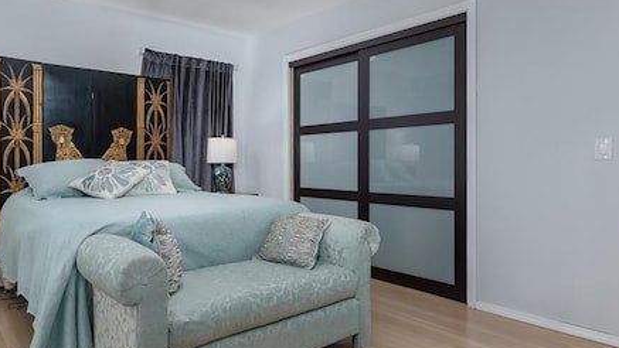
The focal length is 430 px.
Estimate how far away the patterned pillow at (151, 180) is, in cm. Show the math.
Opposite edges: (128, 192), (176, 191)
True span ≈ 38.1 cm
Span in the image = √((176 - 128)² + (192 - 191)²) = 48 px
Distance = focal length · true span / span in the image = 430 · 38.1 / 48 = 341.3 cm
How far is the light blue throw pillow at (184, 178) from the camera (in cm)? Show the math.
Opposite edges: (170, 162), (194, 191)
True span ≈ 32.2 cm
Span in the image = √((194 - 170)² + (191 - 162)²) = 38 px
Distance = focal length · true span / span in the image = 430 · 32.2 / 38 = 364.4 cm
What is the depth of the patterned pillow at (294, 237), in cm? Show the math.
Opposite edges: (303, 213), (284, 264)
True span ≈ 30.2 cm
Span in the image = √((303 - 284)² + (264 - 213)²) = 54 px
Distance = focal length · true span / span in the image = 430 · 30.2 / 54 = 240.5 cm
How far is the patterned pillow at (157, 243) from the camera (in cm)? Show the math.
Opposite edges: (136, 220), (181, 285)
True span ≈ 35.7 cm
Span in the image = √((181 - 136)² + (285 - 220)²) = 79 px
Distance = focal length · true span / span in the image = 430 · 35.7 / 79 = 194.3 cm
